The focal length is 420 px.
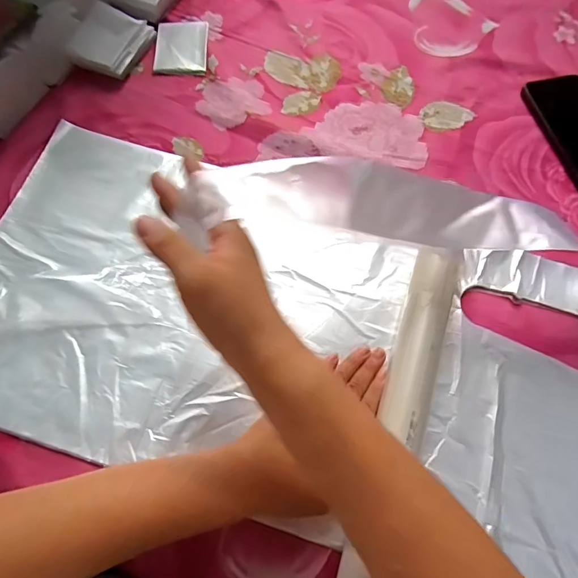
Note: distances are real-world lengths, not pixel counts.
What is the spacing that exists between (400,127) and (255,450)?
387mm

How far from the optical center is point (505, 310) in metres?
0.397

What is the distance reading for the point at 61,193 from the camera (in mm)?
431

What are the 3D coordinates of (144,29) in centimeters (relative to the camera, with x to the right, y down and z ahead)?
(-17.3, -31.2, 50.2)

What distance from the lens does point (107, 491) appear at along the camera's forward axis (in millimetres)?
266

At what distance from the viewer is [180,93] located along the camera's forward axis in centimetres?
49.9

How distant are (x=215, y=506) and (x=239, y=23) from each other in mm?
560

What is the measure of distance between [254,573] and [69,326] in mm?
257

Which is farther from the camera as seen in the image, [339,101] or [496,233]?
[339,101]

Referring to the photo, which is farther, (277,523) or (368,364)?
(368,364)

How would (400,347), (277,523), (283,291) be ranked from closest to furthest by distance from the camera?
(277,523) → (400,347) → (283,291)

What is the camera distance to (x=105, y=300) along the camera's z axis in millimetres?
378

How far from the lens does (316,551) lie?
1.036 ft

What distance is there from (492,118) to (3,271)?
1.802ft

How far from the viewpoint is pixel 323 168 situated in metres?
0.280

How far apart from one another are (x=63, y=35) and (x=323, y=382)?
0.504 meters

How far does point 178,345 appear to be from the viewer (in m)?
0.380

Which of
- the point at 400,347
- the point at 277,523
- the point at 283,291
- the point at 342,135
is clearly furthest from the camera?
the point at 342,135

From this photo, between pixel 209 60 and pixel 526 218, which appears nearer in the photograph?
pixel 526 218

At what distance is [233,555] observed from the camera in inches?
12.41

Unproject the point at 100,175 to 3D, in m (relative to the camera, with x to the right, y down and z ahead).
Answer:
(-0.198, -0.119, 0.440)

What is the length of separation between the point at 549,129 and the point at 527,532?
1.385 feet

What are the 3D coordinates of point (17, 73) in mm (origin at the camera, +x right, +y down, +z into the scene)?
(-293, -232, 450)
